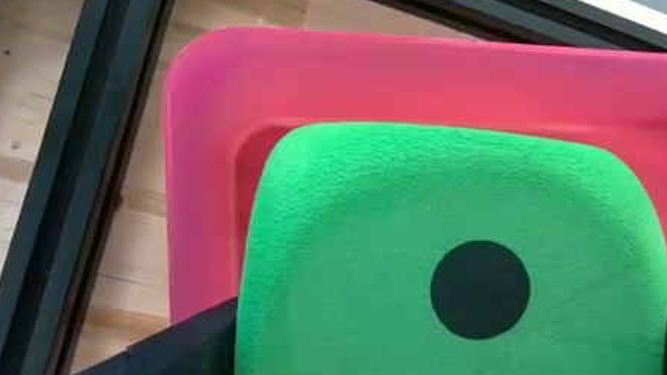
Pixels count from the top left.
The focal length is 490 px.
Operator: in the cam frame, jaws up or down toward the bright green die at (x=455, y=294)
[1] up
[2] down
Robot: 1
